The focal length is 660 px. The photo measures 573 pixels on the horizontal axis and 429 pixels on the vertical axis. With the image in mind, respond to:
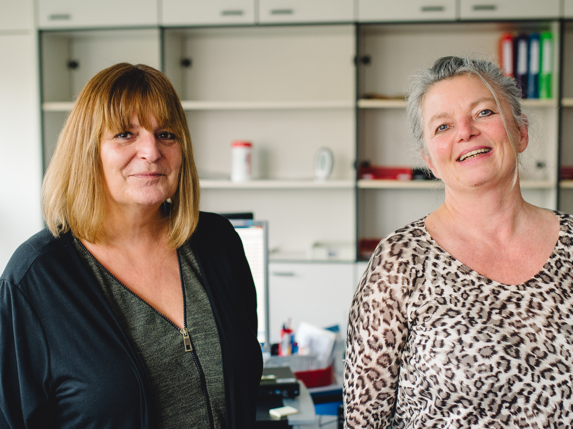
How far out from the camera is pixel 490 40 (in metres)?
3.77

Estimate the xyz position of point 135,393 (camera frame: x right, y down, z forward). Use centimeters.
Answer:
(-25, 30, 110)

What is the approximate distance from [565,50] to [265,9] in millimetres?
1704

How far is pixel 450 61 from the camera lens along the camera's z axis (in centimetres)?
130

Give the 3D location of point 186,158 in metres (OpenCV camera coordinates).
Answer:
(-0.20, -0.11, 1.36)

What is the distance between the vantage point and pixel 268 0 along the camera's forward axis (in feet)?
11.6

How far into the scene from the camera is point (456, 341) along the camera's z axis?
110 centimetres

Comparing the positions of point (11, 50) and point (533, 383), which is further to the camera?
point (11, 50)

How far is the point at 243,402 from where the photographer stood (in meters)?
1.24

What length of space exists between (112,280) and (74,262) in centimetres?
8

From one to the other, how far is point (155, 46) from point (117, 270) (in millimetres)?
2981

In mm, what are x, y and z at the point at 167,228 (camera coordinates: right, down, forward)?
(-244, 30, 1362)

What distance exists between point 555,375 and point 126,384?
721mm

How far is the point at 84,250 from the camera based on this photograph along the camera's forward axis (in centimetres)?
124

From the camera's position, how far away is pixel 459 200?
50.2 inches

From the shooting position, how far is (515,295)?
1163 millimetres

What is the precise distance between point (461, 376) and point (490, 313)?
0.13 m

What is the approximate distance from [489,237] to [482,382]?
30 cm

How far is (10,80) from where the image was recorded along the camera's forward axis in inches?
151

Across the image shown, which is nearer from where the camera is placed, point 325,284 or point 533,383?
point 533,383

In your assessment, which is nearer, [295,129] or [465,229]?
[465,229]
